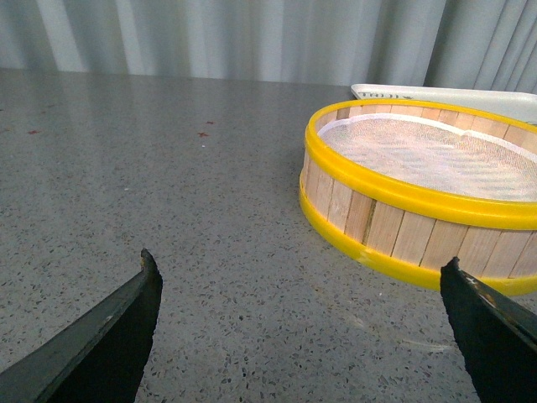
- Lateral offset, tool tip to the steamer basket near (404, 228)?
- Right: 0.074 m
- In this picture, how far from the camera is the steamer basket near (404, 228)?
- 0.203 m
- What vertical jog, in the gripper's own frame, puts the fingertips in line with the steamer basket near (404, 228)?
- Down: 0.044 m
